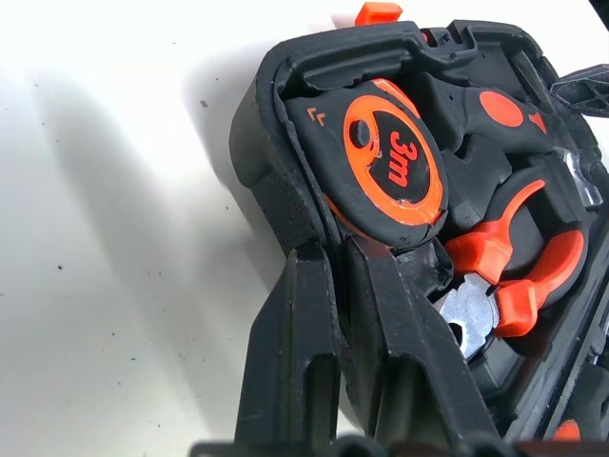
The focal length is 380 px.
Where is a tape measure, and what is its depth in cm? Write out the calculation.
Location: (366, 142)
Endpoints: (340, 88), (417, 245)
Size in the image = sqrt((417 - 340)^2 + (245 - 88)^2) = 175 px
Actual size ≈ 5.3 cm
Distance from the camera = focal length * actual size / size in the image = 380 * 5.3 / 175 = 11.5 cm
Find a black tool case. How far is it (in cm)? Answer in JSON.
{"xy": [320, 316], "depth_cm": 6.6}
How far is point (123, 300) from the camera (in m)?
0.100
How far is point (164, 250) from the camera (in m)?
0.109
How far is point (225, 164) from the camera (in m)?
0.126
